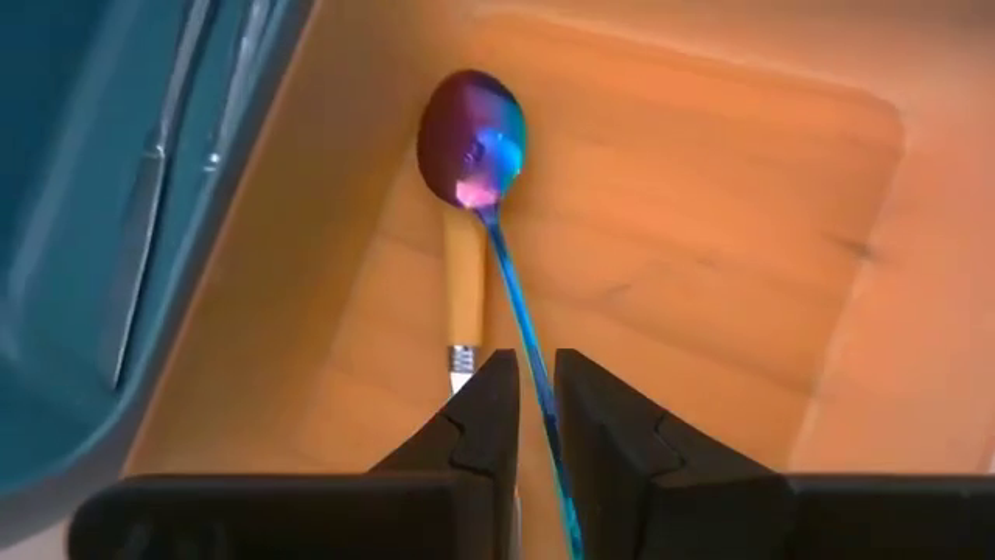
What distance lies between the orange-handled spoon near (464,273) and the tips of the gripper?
8.6 centimeters
